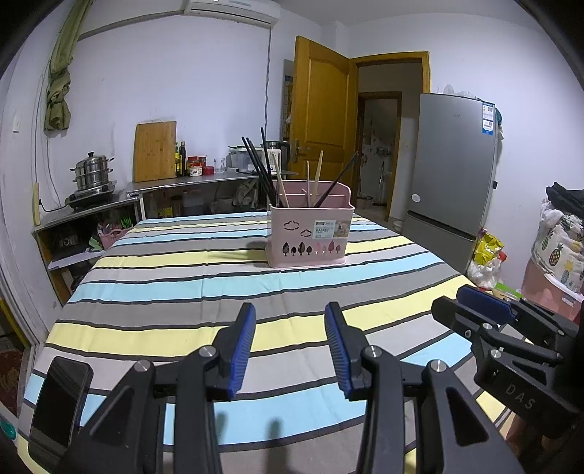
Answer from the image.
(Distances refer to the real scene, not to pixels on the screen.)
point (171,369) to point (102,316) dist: 27.5cm
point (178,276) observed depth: 33.7cm
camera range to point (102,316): 22.7cm
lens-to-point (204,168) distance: 149.8cm
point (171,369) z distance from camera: 6.8cm
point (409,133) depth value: 244.3cm
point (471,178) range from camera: 85.6cm
